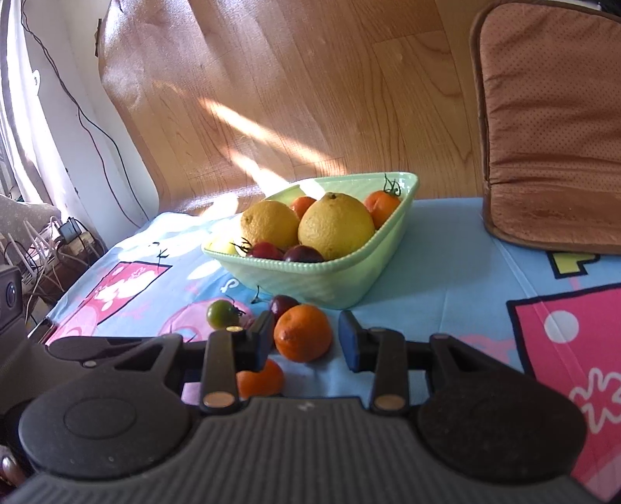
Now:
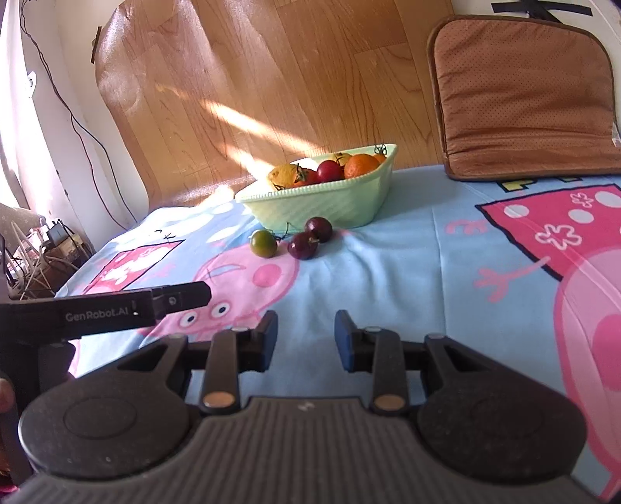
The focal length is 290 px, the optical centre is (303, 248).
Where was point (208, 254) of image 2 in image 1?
[179, 302]
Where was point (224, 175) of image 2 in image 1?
[229, 182]
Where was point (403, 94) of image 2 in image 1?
[438, 98]
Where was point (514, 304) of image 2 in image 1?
out of view
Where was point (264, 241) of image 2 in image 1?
[220, 315]
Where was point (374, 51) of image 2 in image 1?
[398, 40]
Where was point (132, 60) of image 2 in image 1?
[129, 54]
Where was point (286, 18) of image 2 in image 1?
[285, 0]
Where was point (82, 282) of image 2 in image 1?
[80, 294]
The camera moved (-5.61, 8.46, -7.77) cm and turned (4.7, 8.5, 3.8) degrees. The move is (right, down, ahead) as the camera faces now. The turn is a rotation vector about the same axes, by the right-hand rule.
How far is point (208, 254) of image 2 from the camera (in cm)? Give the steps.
In image 1: (179, 302)
Lens distortion: too large to triangulate
Depth by eye ≈ 34.5 cm
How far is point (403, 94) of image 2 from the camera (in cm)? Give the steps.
In image 1: (438, 98)
Lens distortion: too large to triangulate
Depth by eye ≈ 39.9 cm
